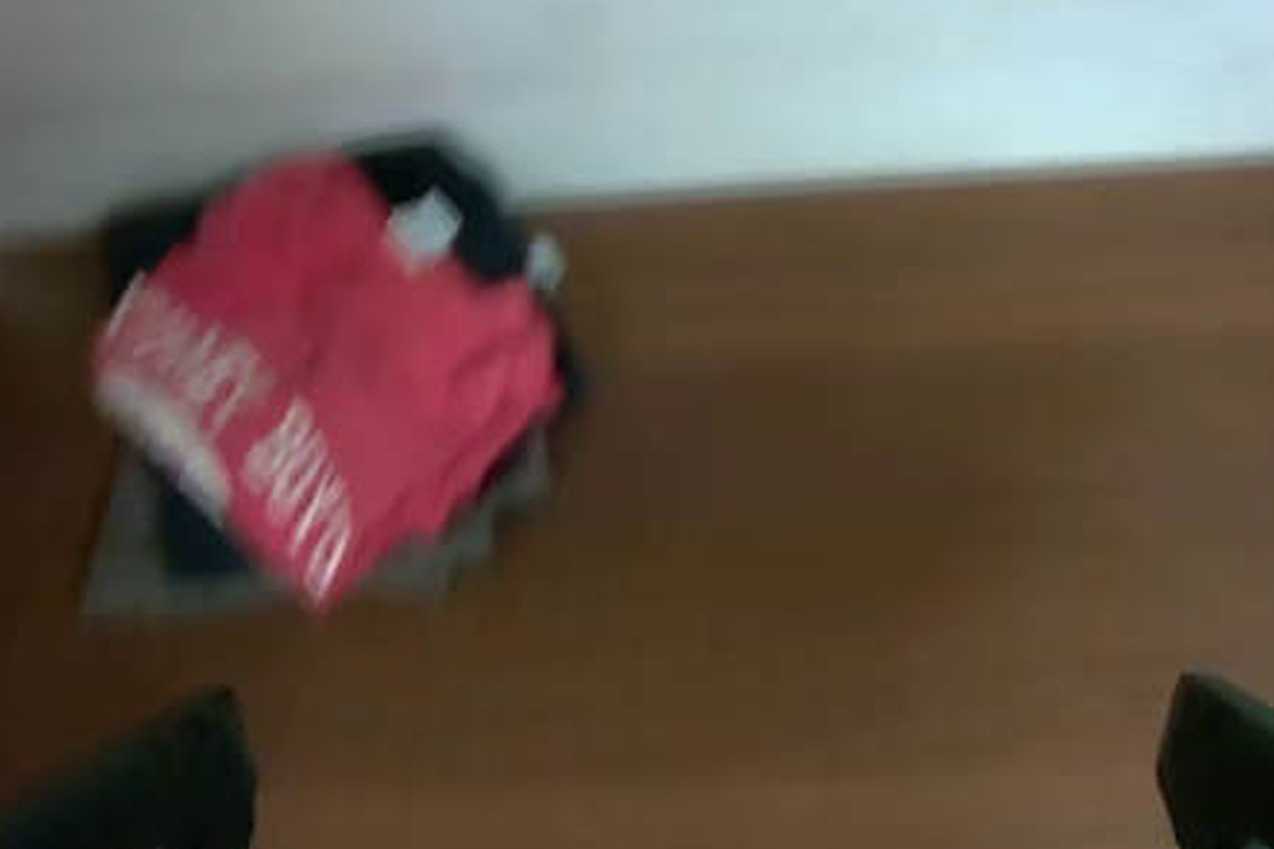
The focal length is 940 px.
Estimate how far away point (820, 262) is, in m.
0.696
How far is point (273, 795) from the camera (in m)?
0.546
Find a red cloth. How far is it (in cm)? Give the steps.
Position in the image: (322, 375)
Opposite edges: (199, 500), (417, 267)
Size in the image = √((417 − 199)² + (500 − 267)²) = 319 px
True size ≈ 19.1 cm
Distance = focal length × true size / size in the image = 940 × 19.1 / 319 = 56.3 cm
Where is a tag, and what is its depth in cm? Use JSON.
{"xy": [427, 221], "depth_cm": 62.8}
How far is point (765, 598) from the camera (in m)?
0.585
